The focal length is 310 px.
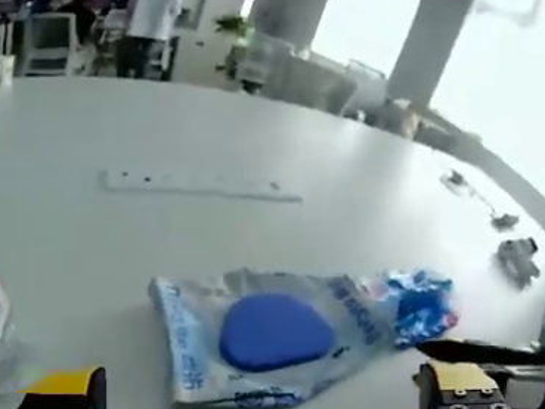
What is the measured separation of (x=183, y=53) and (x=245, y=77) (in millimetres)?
655

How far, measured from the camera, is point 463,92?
7.115 feet

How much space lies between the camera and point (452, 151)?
218.3 centimetres

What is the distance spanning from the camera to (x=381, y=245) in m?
0.460

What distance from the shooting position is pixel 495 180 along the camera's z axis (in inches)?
73.38

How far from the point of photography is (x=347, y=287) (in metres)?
0.326

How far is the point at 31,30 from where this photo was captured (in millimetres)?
1611

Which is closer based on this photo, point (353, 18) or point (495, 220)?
point (495, 220)

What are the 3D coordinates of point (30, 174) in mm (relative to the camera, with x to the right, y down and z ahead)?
(-326, -50, 332)

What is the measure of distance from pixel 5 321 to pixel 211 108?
693mm

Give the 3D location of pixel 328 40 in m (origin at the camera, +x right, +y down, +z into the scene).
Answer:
(0.775, -2.224, 3.787)

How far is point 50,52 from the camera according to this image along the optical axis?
5.652 feet

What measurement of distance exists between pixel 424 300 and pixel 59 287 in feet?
1.315

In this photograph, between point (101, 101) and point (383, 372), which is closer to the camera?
point (383, 372)

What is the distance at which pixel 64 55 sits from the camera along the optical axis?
1.767 metres

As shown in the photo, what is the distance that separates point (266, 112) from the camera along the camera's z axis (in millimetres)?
861

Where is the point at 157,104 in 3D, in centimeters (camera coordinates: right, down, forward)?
(-26.6, -24.2, 67.8)

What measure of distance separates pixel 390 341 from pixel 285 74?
1532mm

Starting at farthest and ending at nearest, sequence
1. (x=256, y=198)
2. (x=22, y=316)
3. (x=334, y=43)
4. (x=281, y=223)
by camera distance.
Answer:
(x=334, y=43), (x=256, y=198), (x=281, y=223), (x=22, y=316)

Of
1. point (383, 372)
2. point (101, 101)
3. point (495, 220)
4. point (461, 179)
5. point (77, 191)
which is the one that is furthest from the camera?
point (461, 179)

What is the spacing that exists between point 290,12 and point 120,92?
185.00 inches

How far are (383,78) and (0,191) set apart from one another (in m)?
2.517

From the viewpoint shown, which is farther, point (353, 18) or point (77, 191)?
point (353, 18)
